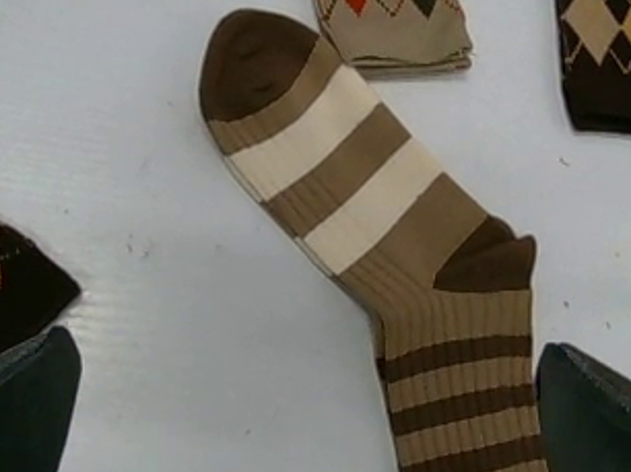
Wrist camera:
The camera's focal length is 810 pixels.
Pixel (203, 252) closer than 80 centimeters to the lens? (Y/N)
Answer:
Y
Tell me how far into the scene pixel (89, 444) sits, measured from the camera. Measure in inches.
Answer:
12.8 inches
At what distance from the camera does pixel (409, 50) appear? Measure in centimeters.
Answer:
39.6 centimeters
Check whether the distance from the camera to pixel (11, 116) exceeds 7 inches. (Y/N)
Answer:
Y
